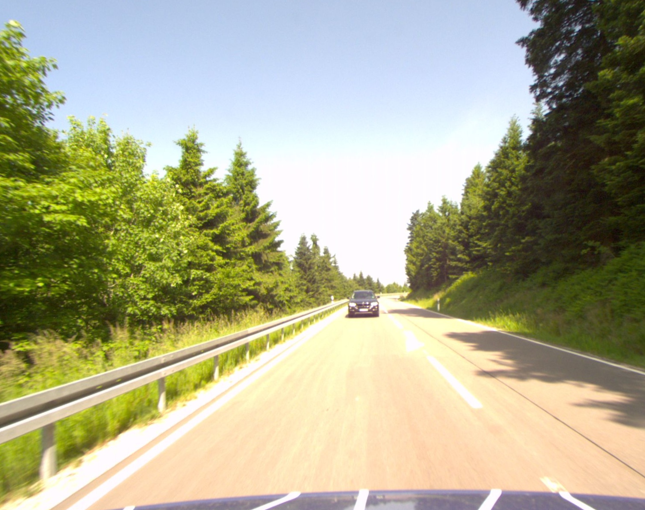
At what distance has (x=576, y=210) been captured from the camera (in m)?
17.1

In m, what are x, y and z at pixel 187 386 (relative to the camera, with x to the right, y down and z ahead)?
(-2.26, 2.25, 6.73)

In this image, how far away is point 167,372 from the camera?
581 centimetres

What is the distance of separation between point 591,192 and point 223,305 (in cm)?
2036

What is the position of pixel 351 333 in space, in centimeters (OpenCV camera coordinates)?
(127, 324, 1580)

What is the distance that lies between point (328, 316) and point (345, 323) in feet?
19.8

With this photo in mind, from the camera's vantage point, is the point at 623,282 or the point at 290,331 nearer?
the point at 623,282

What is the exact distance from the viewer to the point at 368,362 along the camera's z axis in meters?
9.02

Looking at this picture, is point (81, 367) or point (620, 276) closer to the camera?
point (81, 367)

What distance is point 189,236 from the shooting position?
22.4m

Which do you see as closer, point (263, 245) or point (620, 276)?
point (620, 276)

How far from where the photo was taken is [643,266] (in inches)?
443

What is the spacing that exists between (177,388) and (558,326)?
13.2 meters

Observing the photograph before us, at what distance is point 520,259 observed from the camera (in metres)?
26.2

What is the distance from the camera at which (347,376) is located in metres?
7.65

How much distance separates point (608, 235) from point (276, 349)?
15.9 m

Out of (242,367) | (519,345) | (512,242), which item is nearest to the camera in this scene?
(242,367)

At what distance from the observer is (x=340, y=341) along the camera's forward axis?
13.2 m

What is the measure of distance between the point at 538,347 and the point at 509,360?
8.05ft

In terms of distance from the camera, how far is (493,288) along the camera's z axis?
88.7 feet

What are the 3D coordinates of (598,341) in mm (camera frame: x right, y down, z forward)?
(8166, 2510, 10509)

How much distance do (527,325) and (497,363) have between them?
25.2ft

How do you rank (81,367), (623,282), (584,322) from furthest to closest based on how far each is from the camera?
(584,322) → (623,282) → (81,367)
